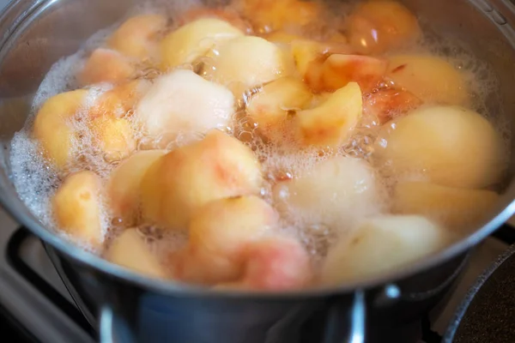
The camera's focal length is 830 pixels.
what depth is the peeled apple piece @ (442, 147) at
Answer: approximately 41.9 centimetres
